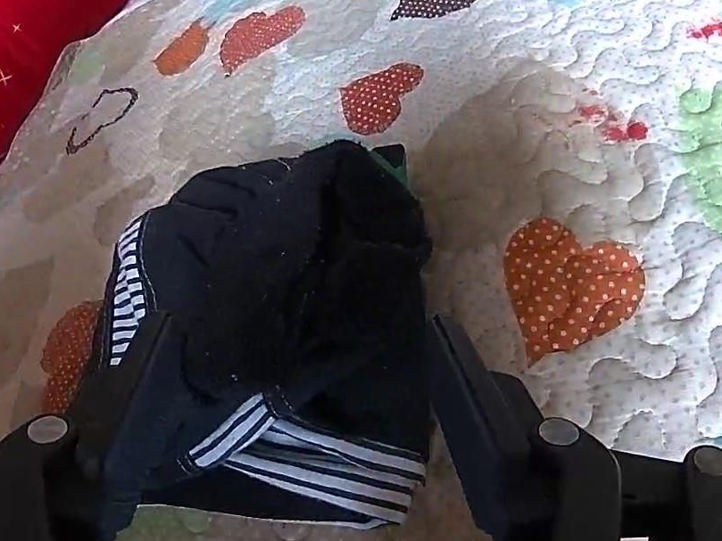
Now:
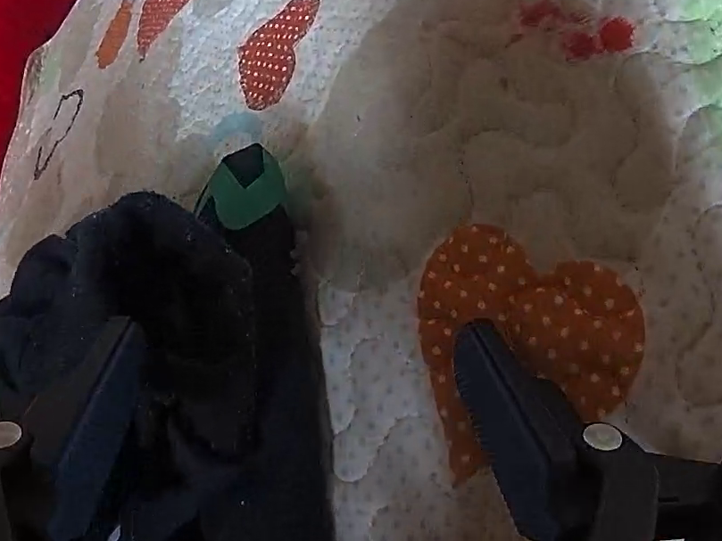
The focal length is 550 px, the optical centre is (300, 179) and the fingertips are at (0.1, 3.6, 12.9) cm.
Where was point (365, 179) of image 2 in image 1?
[463, 188]
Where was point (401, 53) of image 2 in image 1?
[494, 118]
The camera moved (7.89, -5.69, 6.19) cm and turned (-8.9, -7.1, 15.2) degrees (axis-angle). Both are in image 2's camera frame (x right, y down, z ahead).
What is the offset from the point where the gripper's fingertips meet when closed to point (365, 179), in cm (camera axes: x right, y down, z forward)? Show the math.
Match in image 1: (463, 188)
Lens distortion: small
Without the rotation = (463, 188) rotated by (8.9, 7.1, -15.2) degrees = (528, 46)
Shift in x = 528 - 365 = 163 px
Pixels from centre = 528 - 300 = 228 px
Depth = (focal length × move right - pixels from centre × move ahead) / shift = (550 × 7.89 - 228 × 6.19) / 163 = (4339.5 - 1411.32) / 163 = 2928.18 / 163 = 18.0 cm
Right of the camera = (x - centre x) × depth / focal length = (365 - 300) × 18.0 / 550 = 2.1 cm
Down from the camera = (y - centre y) × depth / focal length = (179 - 179) × 18.0 / 550 = 0.0 cm
Offset = (right, down, depth) - fingertips = (2.1, 0.0, 18.0) - (0.1, 3.6, 12.9) = (2.0, -3.6, 5.1) cm
Is that point where the fingertips would close? no
